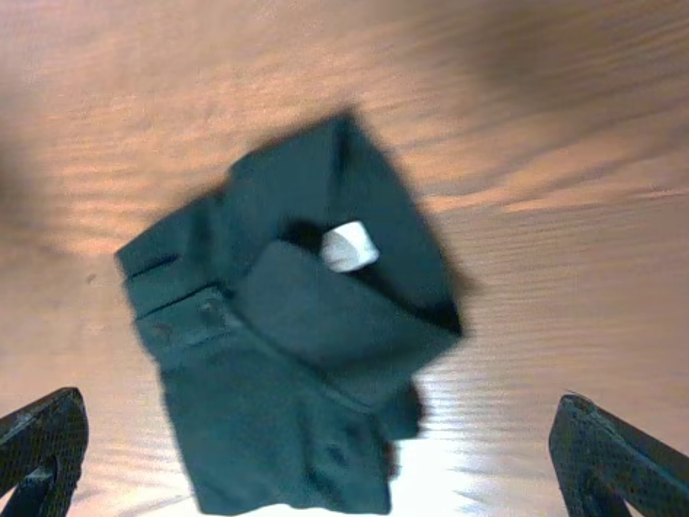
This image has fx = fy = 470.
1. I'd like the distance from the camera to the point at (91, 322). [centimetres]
35.5 centimetres
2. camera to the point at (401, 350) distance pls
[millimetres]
263 millimetres
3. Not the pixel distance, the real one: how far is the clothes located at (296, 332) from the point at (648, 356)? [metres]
0.205 metres
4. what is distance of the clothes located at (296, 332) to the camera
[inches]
10.7 inches
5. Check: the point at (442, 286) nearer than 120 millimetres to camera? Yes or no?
no
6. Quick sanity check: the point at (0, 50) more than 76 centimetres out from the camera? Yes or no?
no
